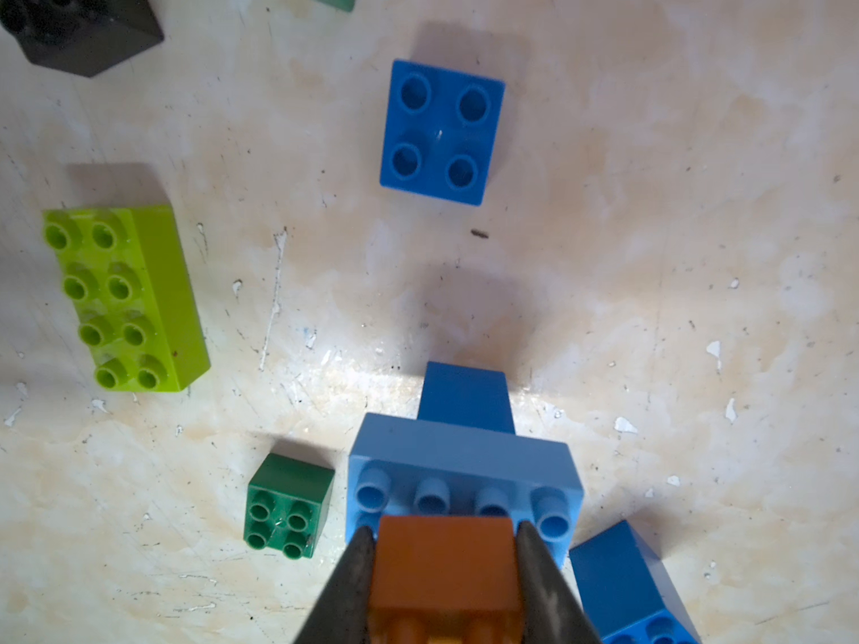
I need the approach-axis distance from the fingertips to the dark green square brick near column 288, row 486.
5.5 cm
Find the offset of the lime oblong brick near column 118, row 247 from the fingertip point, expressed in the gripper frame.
10.6 cm to the left, then 5.4 cm up, then 5.8 cm forward
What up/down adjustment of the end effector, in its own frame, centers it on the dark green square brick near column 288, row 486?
4.2 cm down
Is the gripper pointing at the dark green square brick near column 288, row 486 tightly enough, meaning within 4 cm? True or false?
False
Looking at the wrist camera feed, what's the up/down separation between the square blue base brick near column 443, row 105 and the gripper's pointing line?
9.2 cm up
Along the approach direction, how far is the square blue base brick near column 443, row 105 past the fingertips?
6.0 cm
